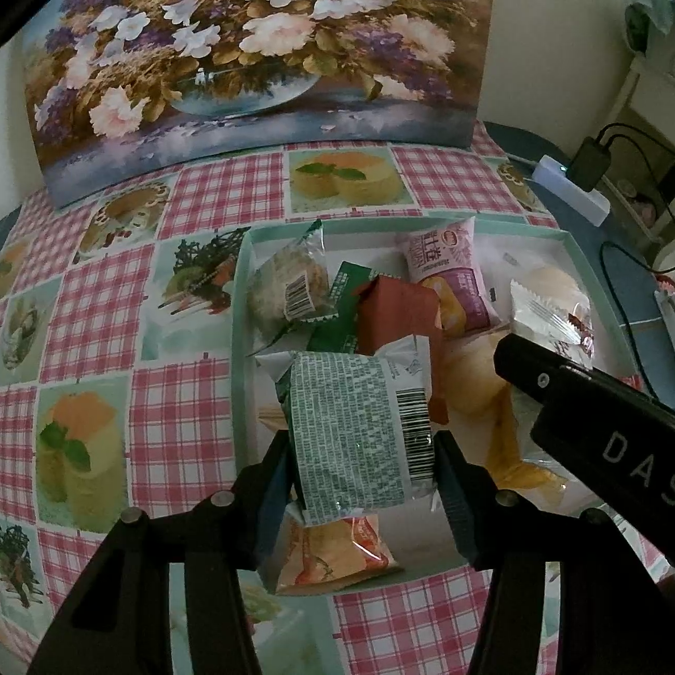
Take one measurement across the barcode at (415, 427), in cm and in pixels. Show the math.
Physical size: about 3.2 cm
Edge pixels: (409, 389), (423, 479)
Apparent size = sqrt((423 - 409)^2 + (479 - 389)^2) = 91 px
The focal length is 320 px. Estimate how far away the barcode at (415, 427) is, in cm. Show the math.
Distance = focal length * physical size / apparent size = 320 * 3.2 / 91 = 11.3 cm
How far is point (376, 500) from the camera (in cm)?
9.9
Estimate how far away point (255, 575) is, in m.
0.15
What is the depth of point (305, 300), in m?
0.17
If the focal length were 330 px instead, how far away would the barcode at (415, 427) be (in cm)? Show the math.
Distance = focal length * physical size / apparent size = 330 * 3.2 / 91 = 11.6 cm
